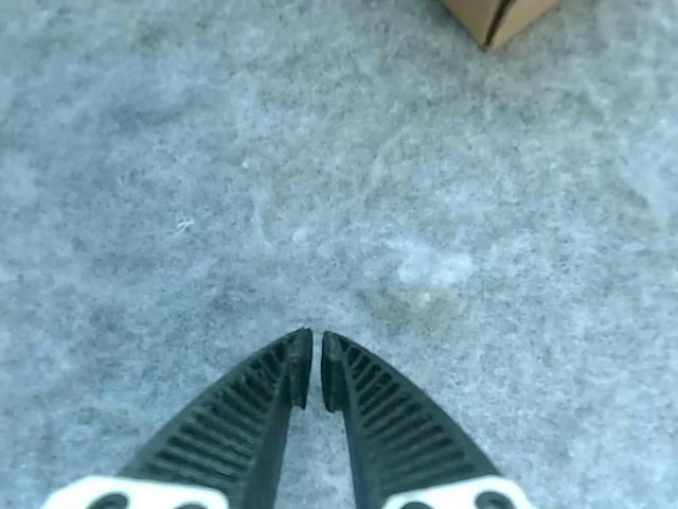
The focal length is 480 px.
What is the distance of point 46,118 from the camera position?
0.153 meters

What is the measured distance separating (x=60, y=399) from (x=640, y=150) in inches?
7.24

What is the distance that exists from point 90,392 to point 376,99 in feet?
0.398

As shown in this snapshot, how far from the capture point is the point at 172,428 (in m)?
0.085

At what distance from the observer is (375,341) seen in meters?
0.137

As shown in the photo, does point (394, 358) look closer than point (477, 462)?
No

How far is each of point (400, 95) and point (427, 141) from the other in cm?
1.7

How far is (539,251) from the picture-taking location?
0.455ft

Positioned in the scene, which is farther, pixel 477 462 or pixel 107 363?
pixel 107 363

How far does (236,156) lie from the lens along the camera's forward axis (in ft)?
0.484

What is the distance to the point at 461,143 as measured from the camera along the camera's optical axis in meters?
0.144

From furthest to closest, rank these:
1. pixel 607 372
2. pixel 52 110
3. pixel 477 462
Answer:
pixel 52 110
pixel 607 372
pixel 477 462

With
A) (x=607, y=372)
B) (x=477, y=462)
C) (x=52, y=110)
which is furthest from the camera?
(x=52, y=110)

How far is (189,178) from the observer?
0.148m

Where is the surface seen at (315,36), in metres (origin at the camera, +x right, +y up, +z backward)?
(-0.011, 0.069, -0.152)

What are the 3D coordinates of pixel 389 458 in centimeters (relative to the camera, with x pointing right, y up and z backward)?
(0.7, -3.6, -8.4)

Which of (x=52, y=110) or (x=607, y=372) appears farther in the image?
(x=52, y=110)

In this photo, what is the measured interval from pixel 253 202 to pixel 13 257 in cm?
7.6

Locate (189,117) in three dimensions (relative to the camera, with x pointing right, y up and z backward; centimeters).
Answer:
(-5.1, 4.3, -15.1)

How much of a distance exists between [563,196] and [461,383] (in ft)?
0.203

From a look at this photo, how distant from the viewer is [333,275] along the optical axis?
14.0 centimetres

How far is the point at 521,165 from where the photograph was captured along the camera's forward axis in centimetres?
14.2

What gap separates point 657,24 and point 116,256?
0.180m
